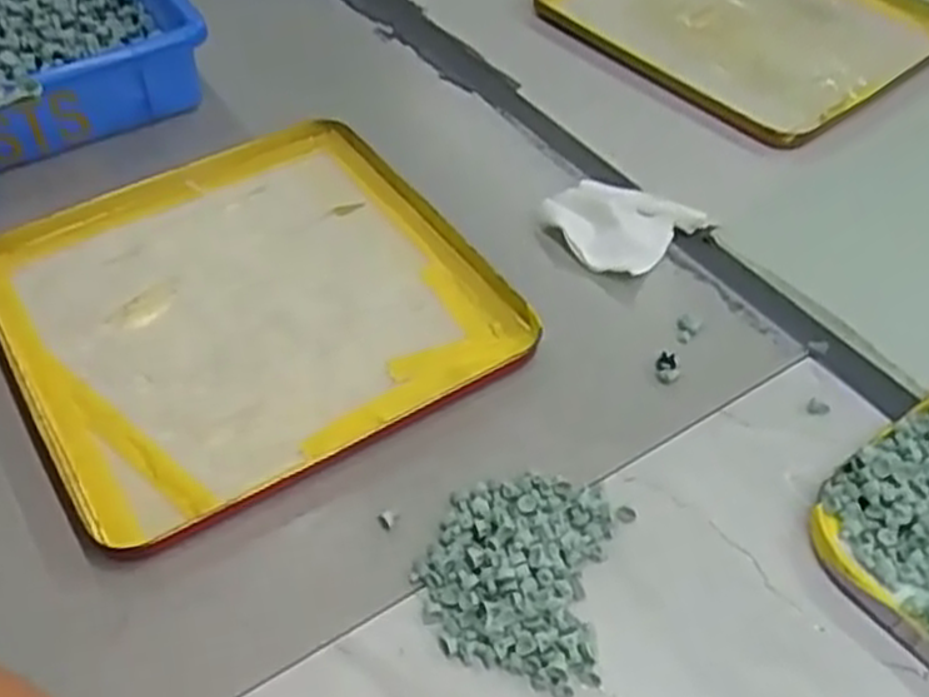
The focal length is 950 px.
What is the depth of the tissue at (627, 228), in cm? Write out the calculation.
Edges: (556, 194), (713, 227)
Physical span ≈ 9.2 cm
Span in the image = √((713 − 556)² + (227 − 194)²) = 160 px
Depth = focal length × physical span ÷ span in the image = 950 × 9.2 ÷ 160 = 54.6 cm
